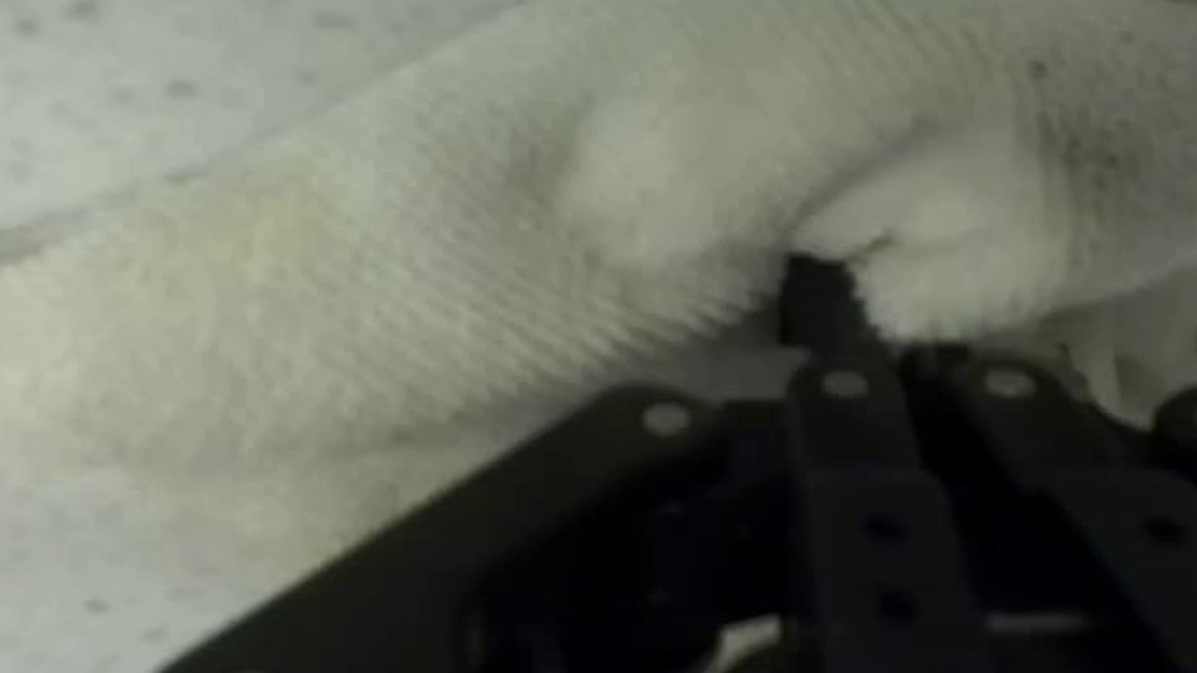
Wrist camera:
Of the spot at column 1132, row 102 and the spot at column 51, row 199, the spot at column 51, row 199 is lower.
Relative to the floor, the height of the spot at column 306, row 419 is 0.022 metres.
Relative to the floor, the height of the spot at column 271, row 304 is 0.019 metres.
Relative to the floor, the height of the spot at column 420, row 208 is 0.018 metres.
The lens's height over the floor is 0.146 metres.
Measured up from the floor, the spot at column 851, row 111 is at 0.021 metres.
